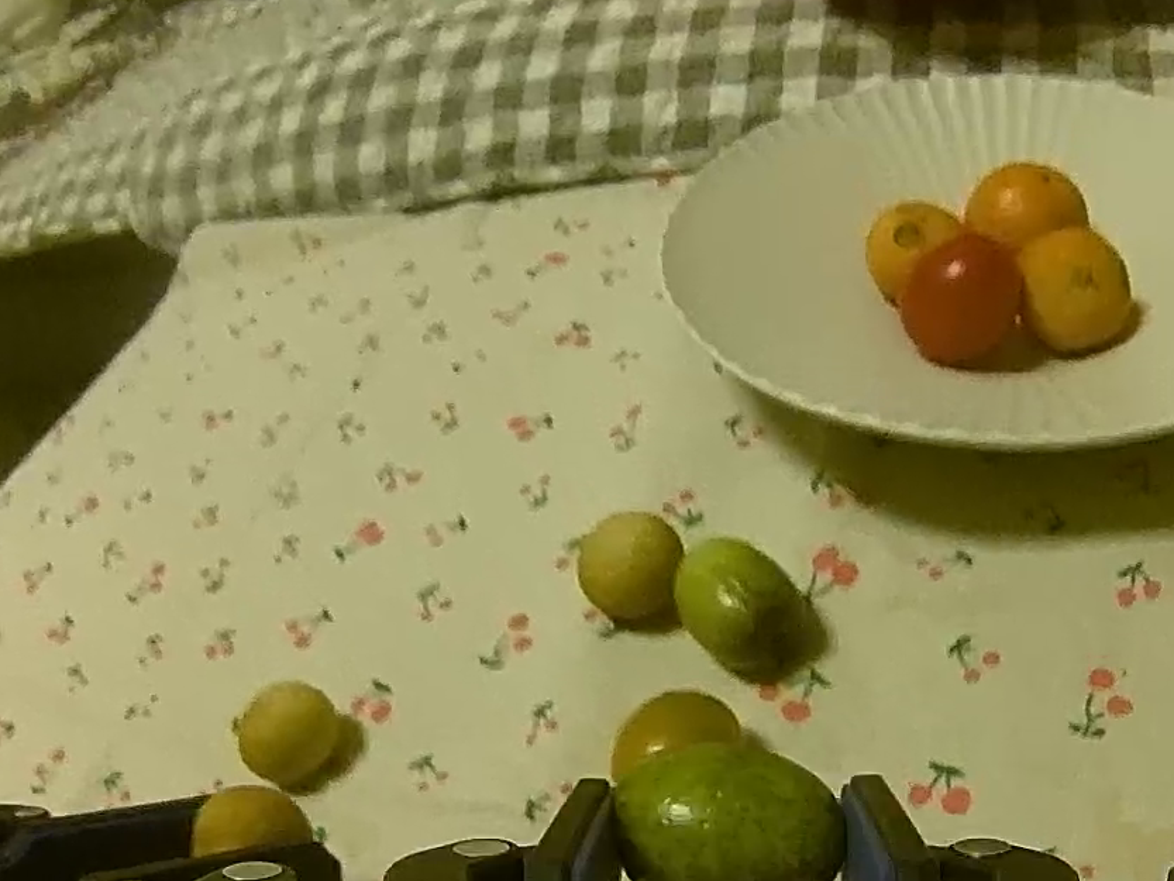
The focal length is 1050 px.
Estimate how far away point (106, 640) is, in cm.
30.9
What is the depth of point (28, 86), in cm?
76.1
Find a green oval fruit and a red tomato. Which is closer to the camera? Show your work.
Green oval fruit: pixel (732, 828), depth ≈ 12.6 cm
Red tomato: pixel (960, 299), depth ≈ 28.1 cm
Depths: 12.6 < 28.1
Closer to the camera: green oval fruit
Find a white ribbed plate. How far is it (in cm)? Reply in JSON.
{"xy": [802, 282], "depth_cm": 32.2}
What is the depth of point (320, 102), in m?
0.48
